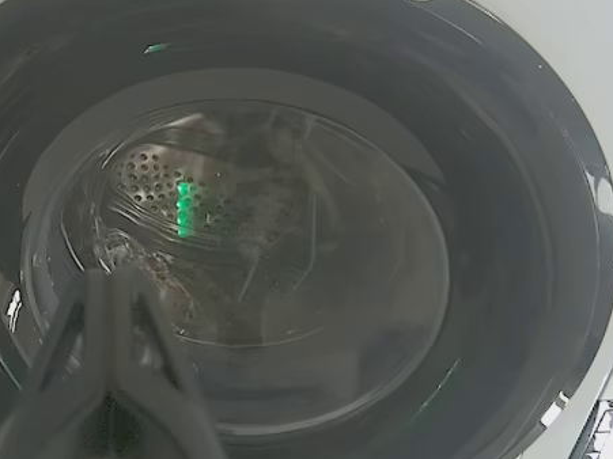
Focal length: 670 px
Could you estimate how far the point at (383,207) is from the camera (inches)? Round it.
18 inches
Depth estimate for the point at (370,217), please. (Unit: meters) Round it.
0.47 meters
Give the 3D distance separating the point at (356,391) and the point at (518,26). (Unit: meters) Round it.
0.29 meters
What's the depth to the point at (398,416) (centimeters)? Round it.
52 centimeters
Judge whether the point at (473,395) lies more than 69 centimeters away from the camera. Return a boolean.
False
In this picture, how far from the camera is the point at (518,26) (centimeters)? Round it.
37 centimeters
